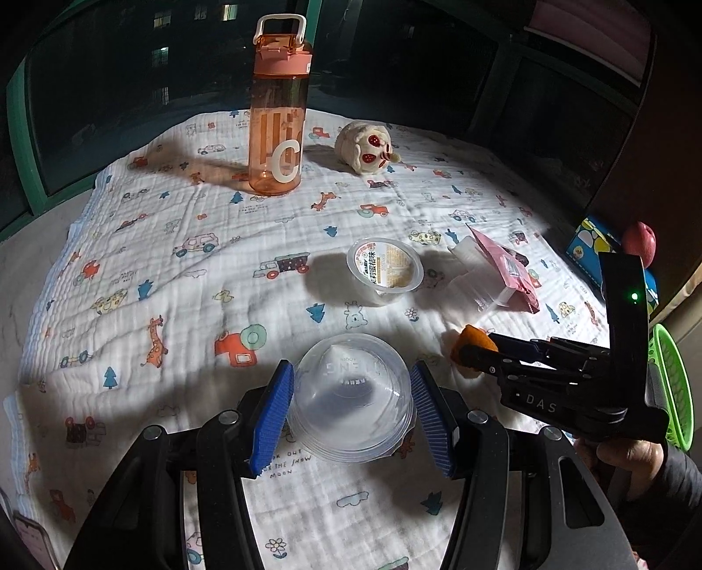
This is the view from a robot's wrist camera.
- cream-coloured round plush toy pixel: (366, 146)
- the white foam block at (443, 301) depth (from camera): white foam block not found
